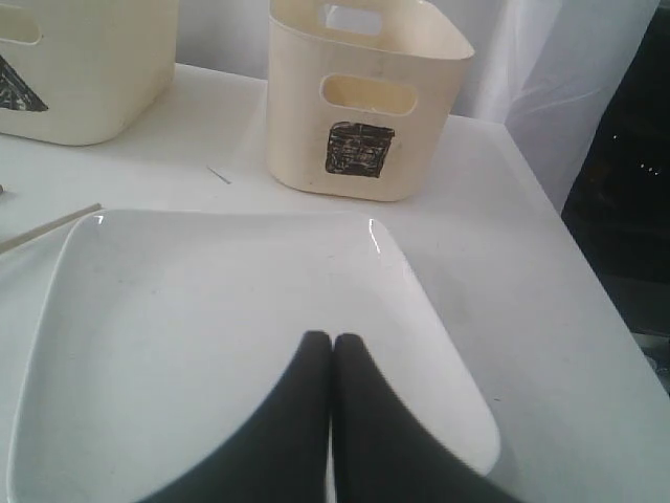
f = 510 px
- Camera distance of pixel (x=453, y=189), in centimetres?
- 55.2 centimetres.
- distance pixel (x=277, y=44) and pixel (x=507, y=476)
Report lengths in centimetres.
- 34.3 centimetres.
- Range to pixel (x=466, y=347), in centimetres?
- 36.5 centimetres.
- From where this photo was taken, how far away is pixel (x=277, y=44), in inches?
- 16.4 inches.
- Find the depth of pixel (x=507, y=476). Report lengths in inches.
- 11.4 inches.
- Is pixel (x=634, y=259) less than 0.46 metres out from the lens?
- No.
